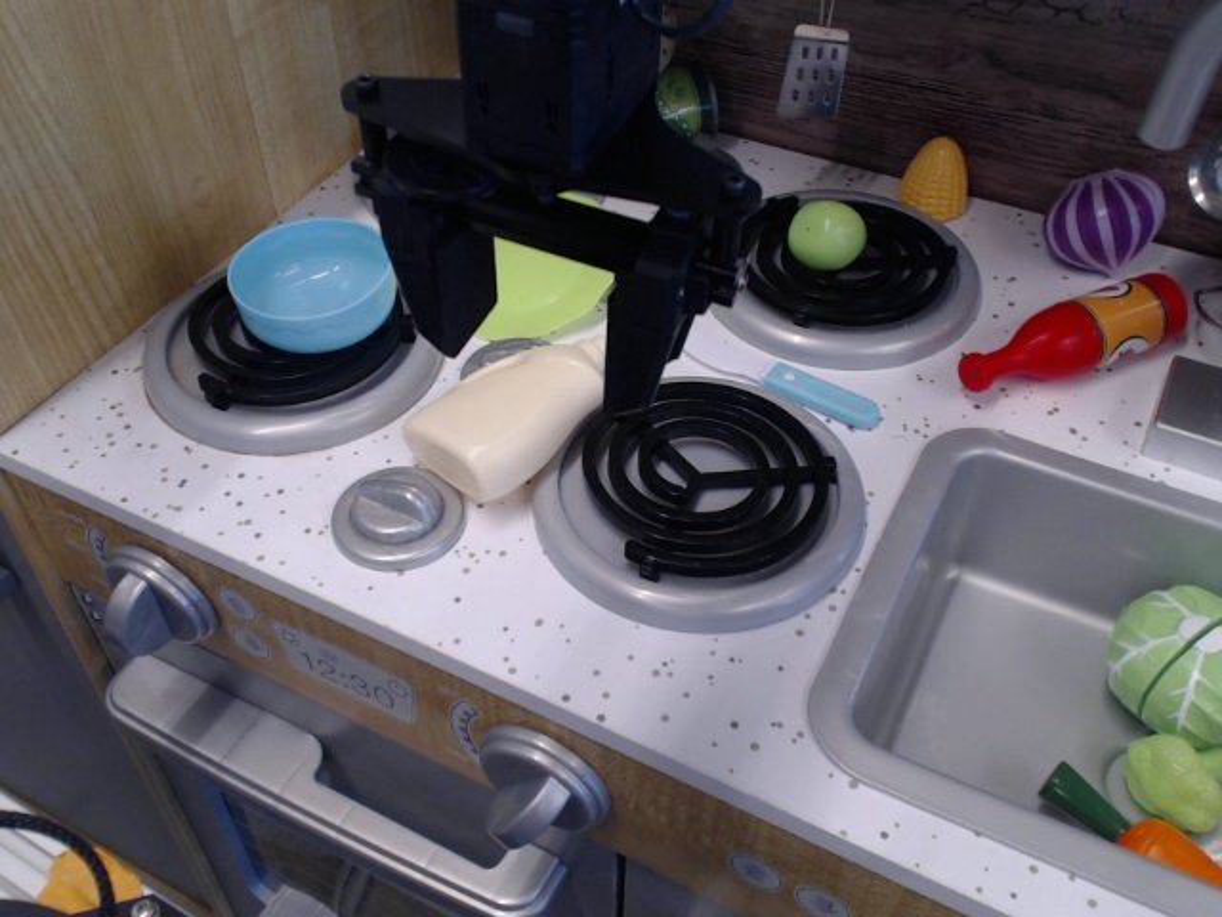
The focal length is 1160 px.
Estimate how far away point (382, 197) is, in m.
0.27
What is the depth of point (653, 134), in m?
0.26
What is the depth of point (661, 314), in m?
0.26
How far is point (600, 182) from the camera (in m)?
0.25
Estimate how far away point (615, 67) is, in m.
0.25
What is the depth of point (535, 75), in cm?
23.5
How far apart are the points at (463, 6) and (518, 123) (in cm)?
2.6
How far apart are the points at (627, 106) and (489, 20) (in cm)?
4.3
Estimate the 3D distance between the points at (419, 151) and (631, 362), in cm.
7.1
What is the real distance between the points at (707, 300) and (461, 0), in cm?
8.6
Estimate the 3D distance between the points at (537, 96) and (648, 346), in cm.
6.4
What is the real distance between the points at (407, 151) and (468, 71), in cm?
3.9
